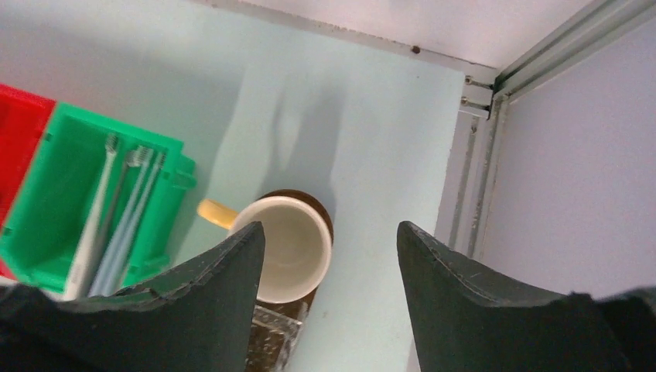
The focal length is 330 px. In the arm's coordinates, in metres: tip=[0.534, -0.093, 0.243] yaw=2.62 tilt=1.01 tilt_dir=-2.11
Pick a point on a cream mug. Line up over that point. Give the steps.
Cream mug: at (292, 216)
Going straight down, the gripper lands at: (324, 227)
Error right in the picture ≈ -0.026 m
Error up in the picture ≈ 0.008 m
Picture right, in the arm's axes = (cos(yaw), sin(yaw)) = (cos(2.62), sin(2.62)) = (-0.867, 0.498)
Picture up, in the arm's axes = (-sin(yaw), cos(yaw)) = (-0.498, -0.867)
Move = error right · picture right + error up · picture up = -0.026 · (-0.867, 0.498) + 0.008 · (-0.498, -0.867) = (0.019, -0.020) m
Goal = tip + move = (0.534, -0.093) + (0.019, -0.020) = (0.553, -0.113) m
Distance to move = √(0.019² + (-0.020)²) = 0.028 m
Lined up before the move (within 0.02 m)? 0.028 ≥ 0.02, so no
